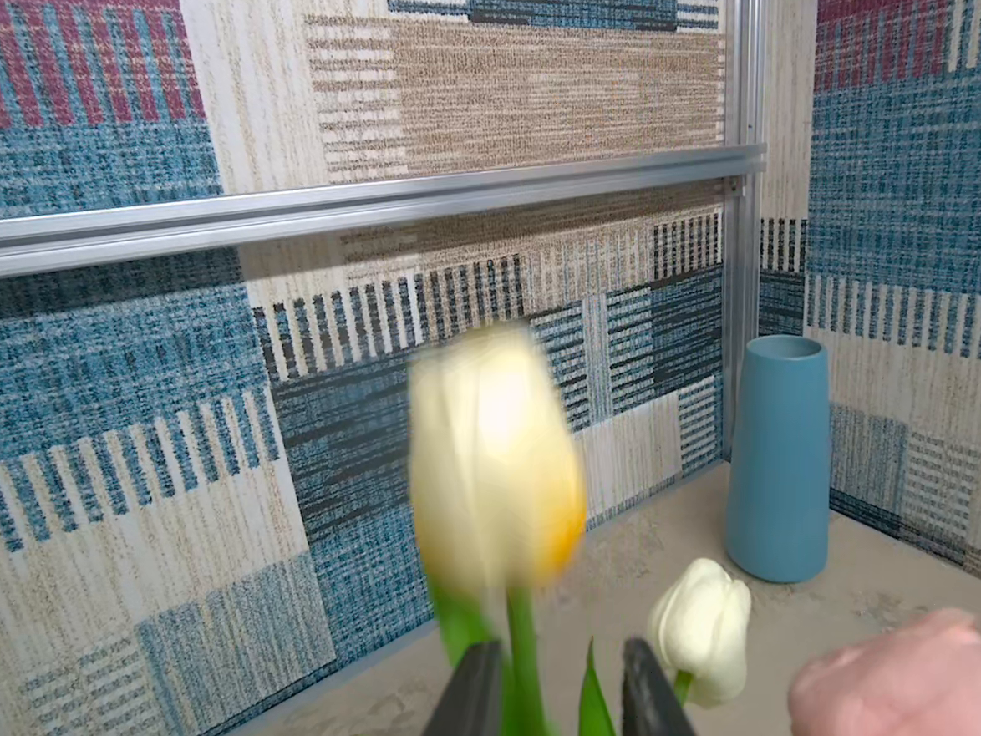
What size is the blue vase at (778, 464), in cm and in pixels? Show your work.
Physical size: about 22.5 cm
Opposite edges: (776, 581), (781, 335)
Size in pixels = sqrt((781 - 776)^2 + (581 - 335)^2) = 246 px
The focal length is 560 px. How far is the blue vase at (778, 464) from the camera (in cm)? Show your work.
Depth = focal length * physical size / size in pixels = 560 * 22.5 / 246 = 51.2 cm
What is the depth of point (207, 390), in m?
0.432
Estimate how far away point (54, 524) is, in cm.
39.3
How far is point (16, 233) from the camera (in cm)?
31.1
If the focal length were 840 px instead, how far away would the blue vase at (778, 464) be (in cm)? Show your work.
Depth = focal length * physical size / size in pixels = 840 * 22.5 / 246 = 76.8 cm
